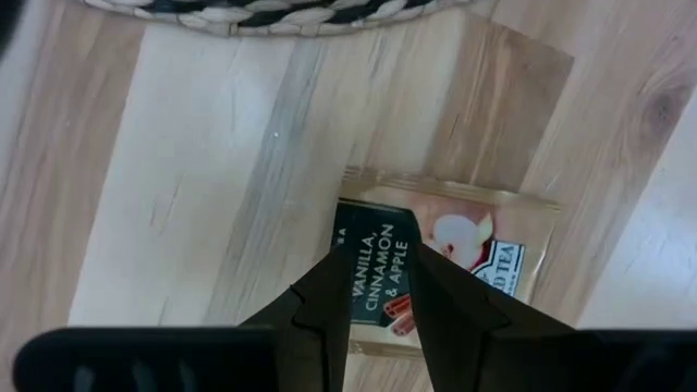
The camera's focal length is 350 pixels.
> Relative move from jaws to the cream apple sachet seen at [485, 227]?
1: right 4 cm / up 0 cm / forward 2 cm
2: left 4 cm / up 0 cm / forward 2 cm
1
